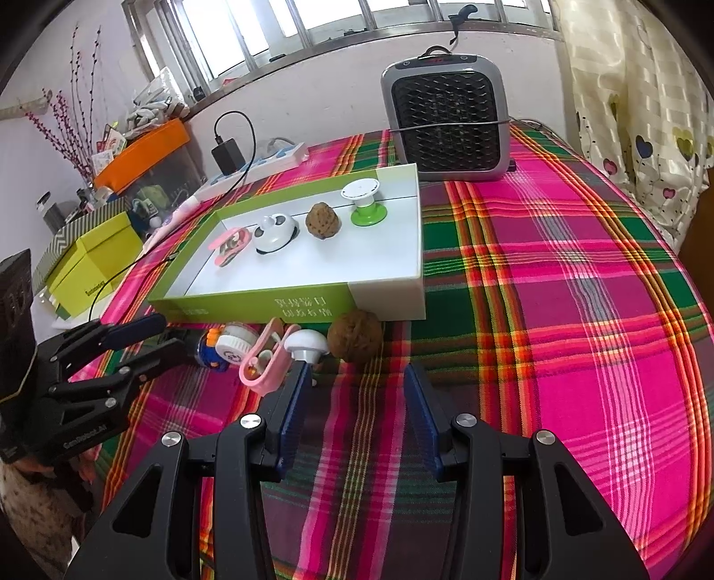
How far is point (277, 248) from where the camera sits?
0.247 meters

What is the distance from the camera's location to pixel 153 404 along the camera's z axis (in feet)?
0.548

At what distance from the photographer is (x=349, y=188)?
221 millimetres

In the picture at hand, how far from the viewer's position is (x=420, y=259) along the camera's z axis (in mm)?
137

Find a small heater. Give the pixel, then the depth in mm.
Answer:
(446, 121), 198 mm

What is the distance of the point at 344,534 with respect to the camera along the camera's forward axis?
0.089 metres

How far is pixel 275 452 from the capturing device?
69mm

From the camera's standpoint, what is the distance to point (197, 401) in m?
0.159

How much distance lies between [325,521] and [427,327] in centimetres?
11.6

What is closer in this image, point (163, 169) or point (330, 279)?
point (330, 279)

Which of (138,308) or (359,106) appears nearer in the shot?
(138,308)

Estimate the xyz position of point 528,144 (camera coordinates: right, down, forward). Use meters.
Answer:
(0.249, -0.222, 0.290)

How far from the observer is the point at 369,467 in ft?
0.358

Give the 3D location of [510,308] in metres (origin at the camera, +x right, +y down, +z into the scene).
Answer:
(0.090, 0.005, 0.141)

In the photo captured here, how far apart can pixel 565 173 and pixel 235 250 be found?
378 mm

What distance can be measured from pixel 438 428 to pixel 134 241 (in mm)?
632

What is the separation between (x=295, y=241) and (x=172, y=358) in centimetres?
15.1

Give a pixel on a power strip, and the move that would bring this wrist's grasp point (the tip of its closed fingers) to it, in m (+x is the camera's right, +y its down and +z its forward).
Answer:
(268, 161), offset (-0.154, -0.279, 0.295)

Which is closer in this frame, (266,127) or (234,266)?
(234,266)
